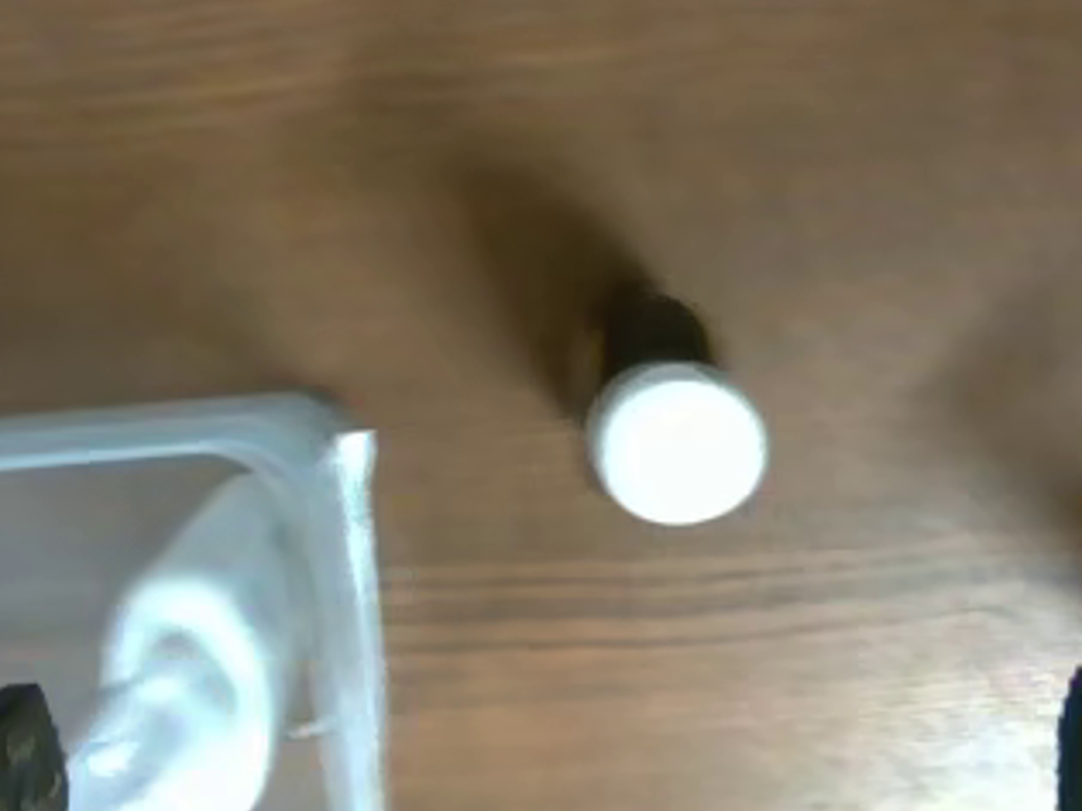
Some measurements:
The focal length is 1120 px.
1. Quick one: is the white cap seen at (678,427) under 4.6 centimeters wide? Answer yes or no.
yes
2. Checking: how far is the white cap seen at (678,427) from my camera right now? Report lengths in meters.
0.219
